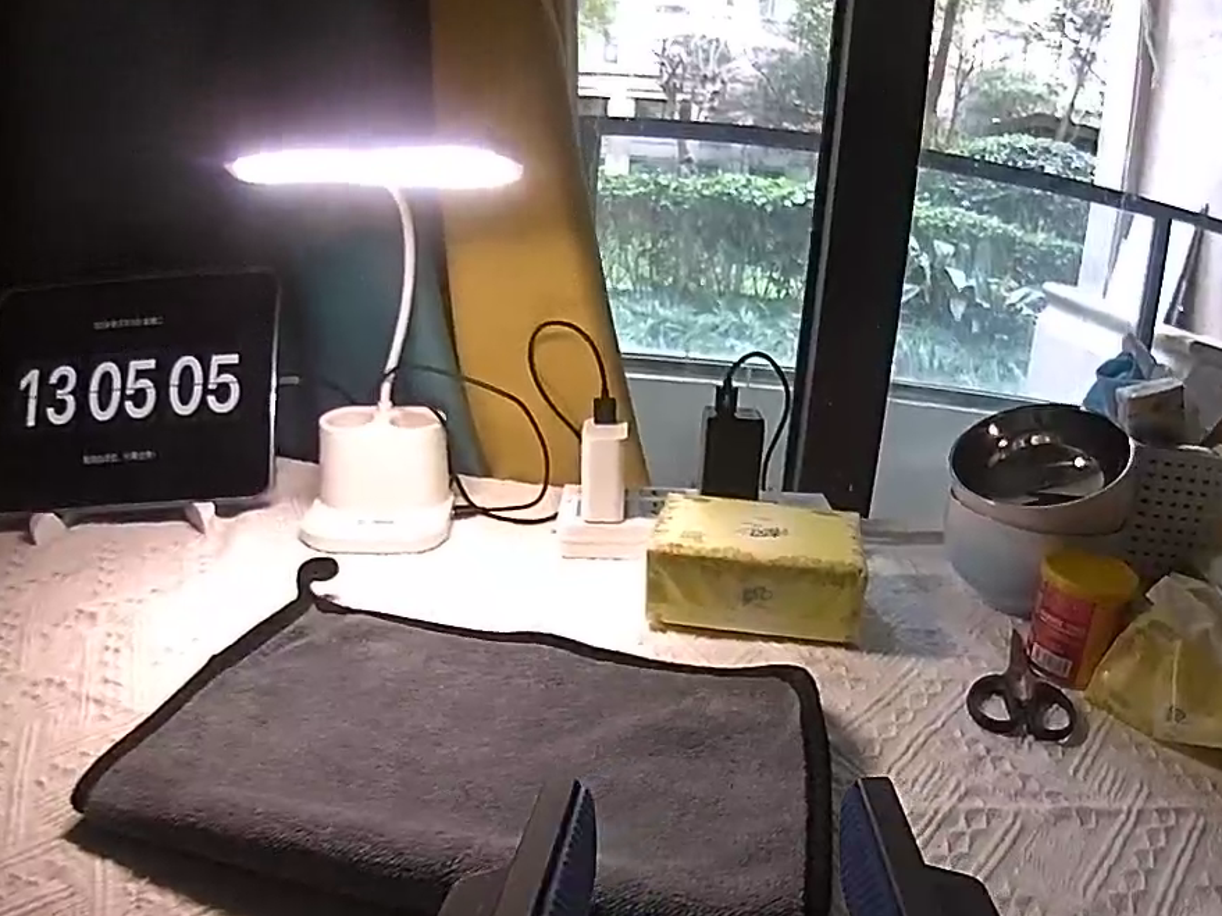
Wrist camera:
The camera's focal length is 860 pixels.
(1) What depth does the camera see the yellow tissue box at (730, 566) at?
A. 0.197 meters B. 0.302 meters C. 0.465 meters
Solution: C
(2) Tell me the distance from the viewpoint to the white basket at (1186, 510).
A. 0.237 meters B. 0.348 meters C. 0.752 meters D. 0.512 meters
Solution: D
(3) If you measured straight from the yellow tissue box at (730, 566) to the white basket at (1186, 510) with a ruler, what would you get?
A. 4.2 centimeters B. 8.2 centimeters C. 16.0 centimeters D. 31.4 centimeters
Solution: D
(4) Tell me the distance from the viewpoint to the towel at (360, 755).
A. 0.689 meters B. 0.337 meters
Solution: B
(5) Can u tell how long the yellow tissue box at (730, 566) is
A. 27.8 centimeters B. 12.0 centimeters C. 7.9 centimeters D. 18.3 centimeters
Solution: B
